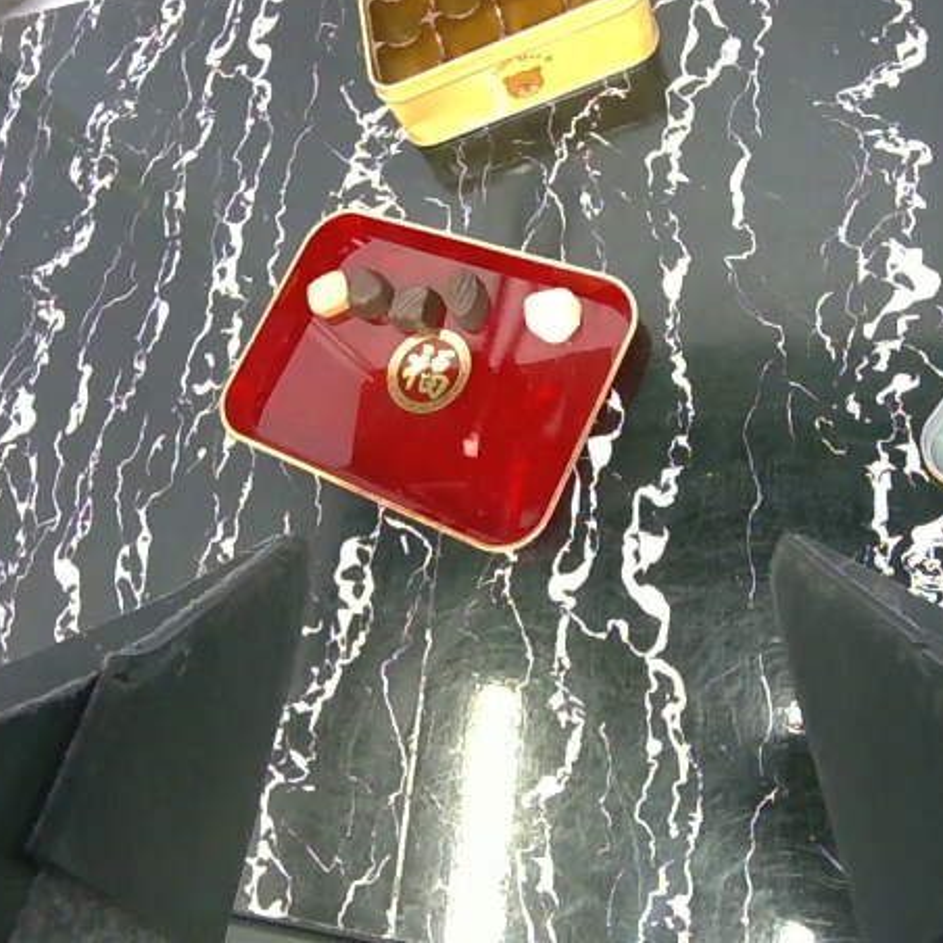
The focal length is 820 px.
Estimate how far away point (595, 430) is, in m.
0.456
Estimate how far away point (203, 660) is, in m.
0.104
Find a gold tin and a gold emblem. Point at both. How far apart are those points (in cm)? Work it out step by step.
Gold tin: at (560, 19), depth ≈ 48.4 cm
Gold emblem: at (428, 370), depth ≈ 49.8 cm
Difference in the image plane ≈ 22.3 cm
Depth difference = 49.8 - 48.4 = 1.4 cm
Distance = √(difference in the image plane² + depth difference²) = √(22.3² + 1.4²) = 22.3 cm
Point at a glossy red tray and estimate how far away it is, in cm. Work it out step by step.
Pixel: (470, 451)
Edge pixels: (369, 496), (482, 245)
Apparent size = √((482 - 369)² + (496 - 245)²) = 275 px
True size ≈ 16.6 cm
Depth = focal length × true size / apparent size = 820 × 16.6 / 275 = 49.5 cm
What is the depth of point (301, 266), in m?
0.536
